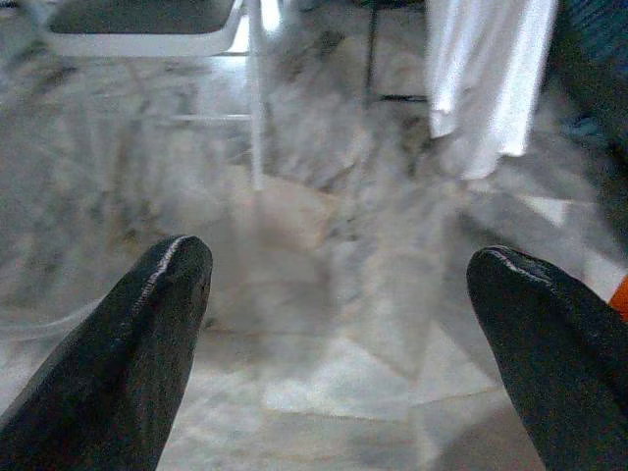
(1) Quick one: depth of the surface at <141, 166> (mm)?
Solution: About 1075 mm.
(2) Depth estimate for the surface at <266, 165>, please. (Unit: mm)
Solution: About 1085 mm.
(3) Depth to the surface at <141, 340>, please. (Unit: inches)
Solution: About 2.5 in.
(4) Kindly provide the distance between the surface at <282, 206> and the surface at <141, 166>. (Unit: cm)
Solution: About 41.1 cm.
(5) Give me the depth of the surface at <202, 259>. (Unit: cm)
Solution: About 9.5 cm.
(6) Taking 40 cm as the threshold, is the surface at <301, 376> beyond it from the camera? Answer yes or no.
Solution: Yes.
